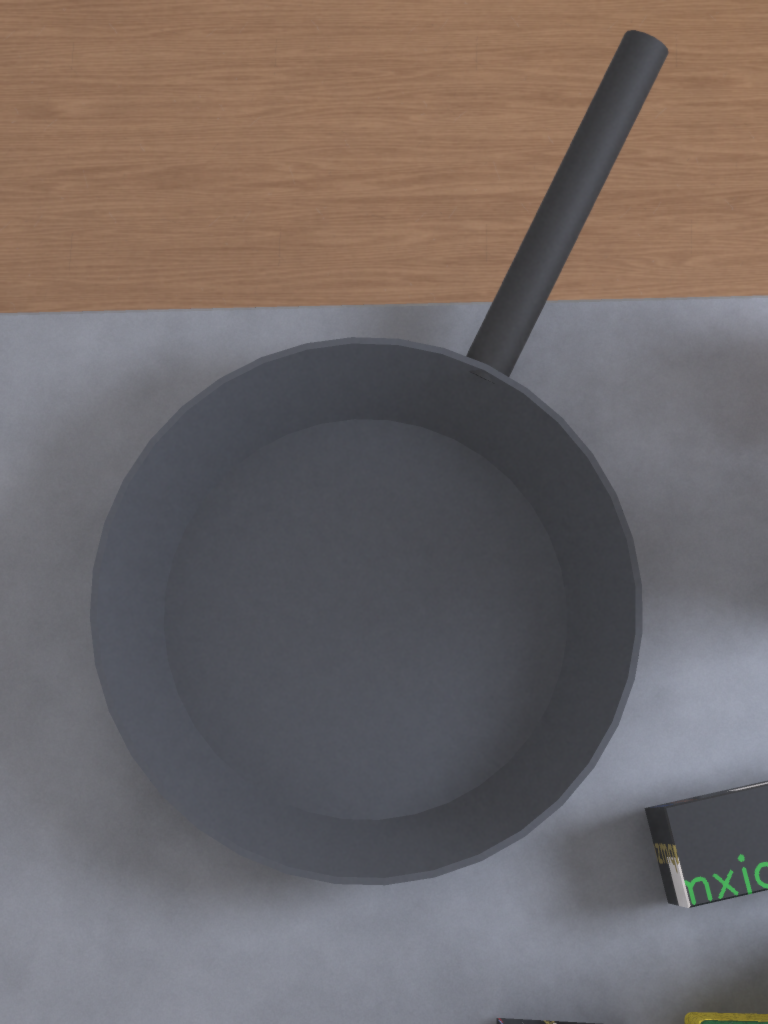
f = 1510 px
Operator: If I'm looking through this camera, how far away is the spot at (415, 454)? Give it in mm.
Robot: Roughly 710 millimeters.
Operator: Distance of the pan at (380, 582) from the lens? Give it in mm.
Robot: Roughly 697 millimeters.
Operator: From the pan at (380, 582), how far is the spot at (415, 454)? Give it in mm.
Robot: Roughly 63 millimeters.
Operator: Would you say the spot at (727, 850) sits under 900 millimeters away from the camera? Return a boolean.
Robot: True
Operator: i need the depth for the spot at (743, 963)
Give it in mm.
Robot: Roughly 670 millimeters.
